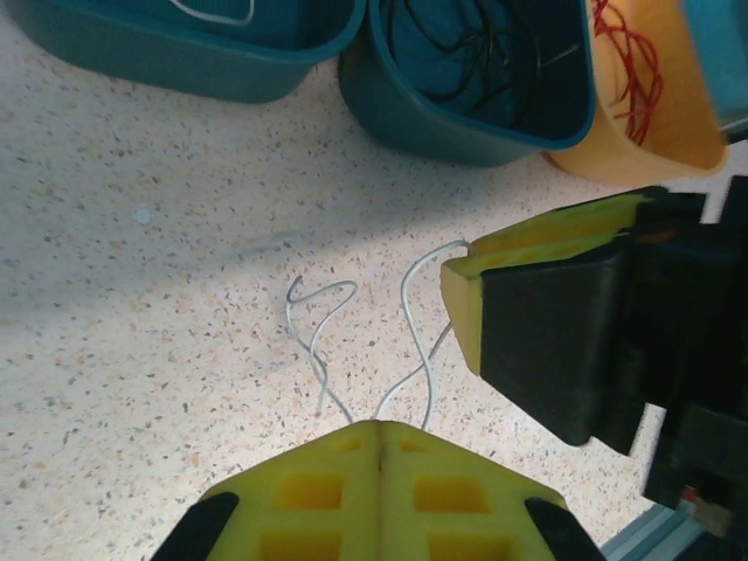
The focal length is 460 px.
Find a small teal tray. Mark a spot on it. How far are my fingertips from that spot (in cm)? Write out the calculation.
Where the fingertips would meet: at (380, 447), depth ≈ 9.3 cm
Small teal tray: at (146, 41), depth ≈ 17.9 cm
Forward = object depth − fingertip depth = 17.9 − 9.3 = 8.6 cm
Right of the fingertips ≈ -9.2 cm
Down from the fingertips ≈ -12.9 cm
Distance = √(forward² + right² + down²) = √(8.6² + (-9.2)² + (-12.9)²) = 18.0 cm
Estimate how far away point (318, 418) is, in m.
0.243
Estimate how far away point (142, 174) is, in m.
0.222
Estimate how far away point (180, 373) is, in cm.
21.6
